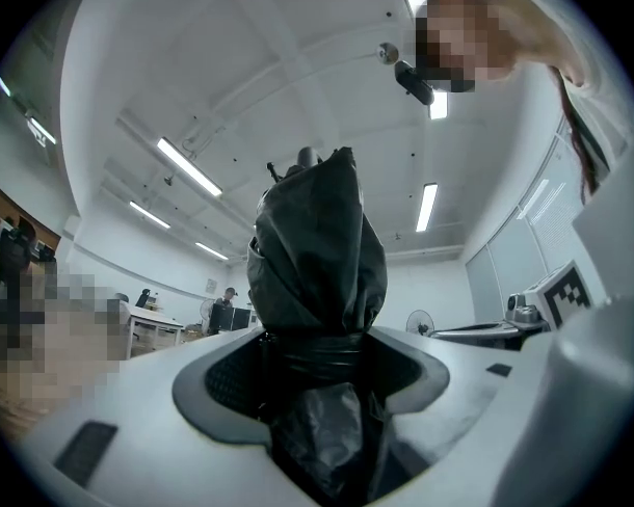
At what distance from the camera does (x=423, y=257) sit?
3936 millimetres

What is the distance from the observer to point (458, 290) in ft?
10.24

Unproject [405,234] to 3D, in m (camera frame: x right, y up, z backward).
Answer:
(2.633, 0.564, -4.273)

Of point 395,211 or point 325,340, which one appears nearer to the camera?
point 325,340

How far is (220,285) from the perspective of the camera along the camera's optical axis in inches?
234.83

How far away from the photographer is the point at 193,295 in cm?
484.3

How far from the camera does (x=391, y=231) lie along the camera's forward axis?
4515 millimetres

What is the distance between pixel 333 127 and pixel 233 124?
160.3cm

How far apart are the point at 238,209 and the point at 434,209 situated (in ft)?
16.69

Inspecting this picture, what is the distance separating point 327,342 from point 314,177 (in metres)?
0.10

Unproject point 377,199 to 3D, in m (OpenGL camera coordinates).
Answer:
(1.504, 1.322, -3.617)

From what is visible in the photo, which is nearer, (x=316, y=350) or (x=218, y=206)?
(x=316, y=350)

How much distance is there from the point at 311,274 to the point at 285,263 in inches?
0.70

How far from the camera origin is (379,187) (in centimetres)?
327.4

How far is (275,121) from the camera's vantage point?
210.0 cm

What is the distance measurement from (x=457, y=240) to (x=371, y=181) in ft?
9.69

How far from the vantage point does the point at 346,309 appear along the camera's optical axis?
86 millimetres

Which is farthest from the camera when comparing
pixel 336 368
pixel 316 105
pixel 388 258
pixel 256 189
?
pixel 388 258

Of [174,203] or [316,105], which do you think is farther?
[174,203]

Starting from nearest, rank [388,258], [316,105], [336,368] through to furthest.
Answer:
1. [336,368]
2. [316,105]
3. [388,258]

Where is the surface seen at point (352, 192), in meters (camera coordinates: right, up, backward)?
(0.020, 0.034, -0.083)

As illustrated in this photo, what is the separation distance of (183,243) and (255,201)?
360.3 centimetres

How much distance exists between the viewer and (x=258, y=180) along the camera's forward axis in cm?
316.1
